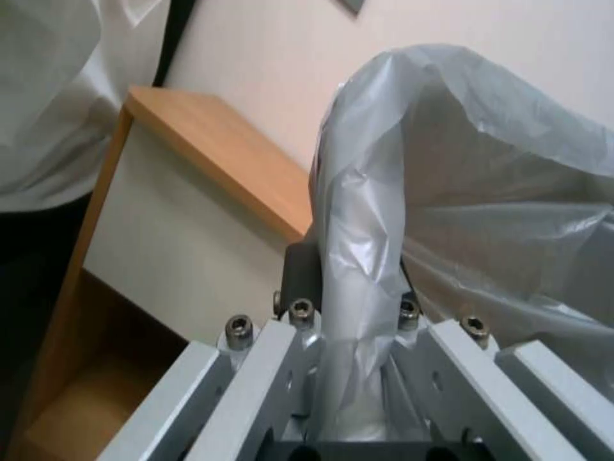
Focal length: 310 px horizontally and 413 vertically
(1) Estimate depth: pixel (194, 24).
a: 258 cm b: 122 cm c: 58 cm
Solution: c
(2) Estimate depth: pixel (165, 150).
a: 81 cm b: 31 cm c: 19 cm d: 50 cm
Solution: b
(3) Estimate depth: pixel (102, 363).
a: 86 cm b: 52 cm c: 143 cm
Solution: b
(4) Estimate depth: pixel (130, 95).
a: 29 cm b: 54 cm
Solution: a
